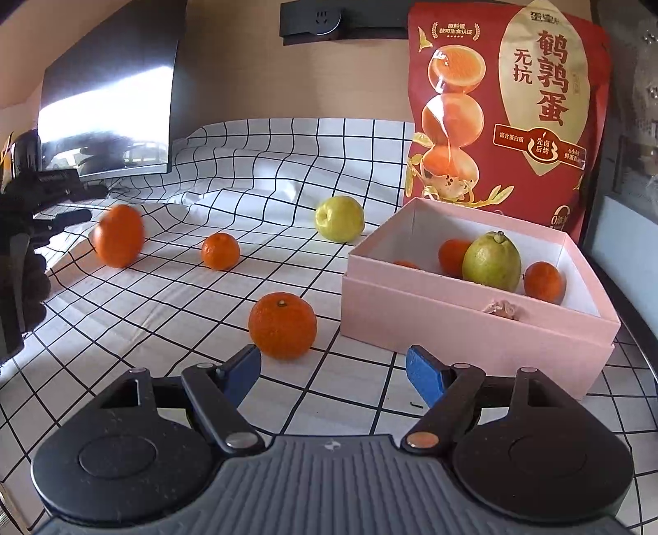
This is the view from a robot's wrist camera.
Query: Which way should the red snack bag located at (508, 86) be pushed to move it toward the nearest side edge of the photo, right or left?
[A] left [B] right
Result: [B]
Query: Suppose a laser rangefinder on the camera measures both. Which reflection returns sooner, the mandarin located at (117, 236) or the orange located at (282, 320)?
[A] the mandarin [B] the orange
Result: [B]
Query: With a horizontal ruler's zero at the left edge of the photo, which has the smaller reading, the orange located at (282, 320) or the mandarin located at (117, 236)?
[A] the orange [B] the mandarin
Result: [B]
Query: Suppose a cable pulls the mandarin located at (117, 236) and the orange located at (282, 320) toward the lens at the same speed. Does the mandarin located at (117, 236) arrive first?
[A] no [B] yes
Result: [A]
Query: A person facing toward the camera: which side of the orange located at (282, 320) is the mandarin located at (117, 236) on for them, left or right?
[A] right [B] left
Result: [A]
